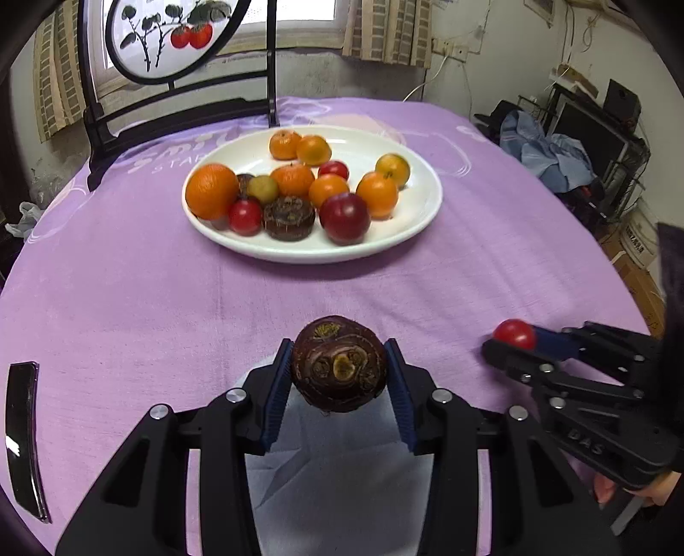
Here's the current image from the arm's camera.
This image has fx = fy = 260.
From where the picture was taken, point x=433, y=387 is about 8.3 centimeters away.
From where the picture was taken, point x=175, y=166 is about 28.5 centimeters away.
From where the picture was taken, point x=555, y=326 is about 17.5 centimeters away.
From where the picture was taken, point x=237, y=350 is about 15.3 centimeters away.
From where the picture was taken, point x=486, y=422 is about 6.7 centimeters away.
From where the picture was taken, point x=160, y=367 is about 13.8 centimeters away.
